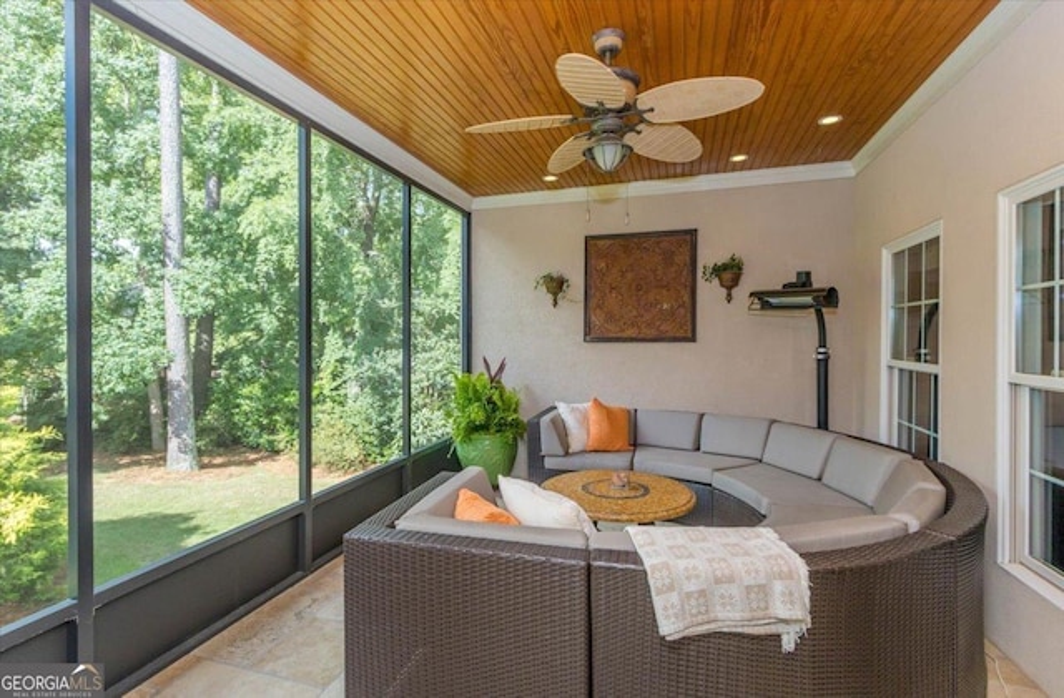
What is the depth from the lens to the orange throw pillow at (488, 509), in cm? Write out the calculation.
Opposite edges: (454, 513), (518, 521)
True span parallel to the image plane ≈ 26.5 cm
Apparent span = √((518 - 454)² + (521 - 513)²) = 64 px
Focal length ≈ 490 px
Distance = focal length · true span / apparent span = 490 · 26.5 / 64 = 202.9 cm
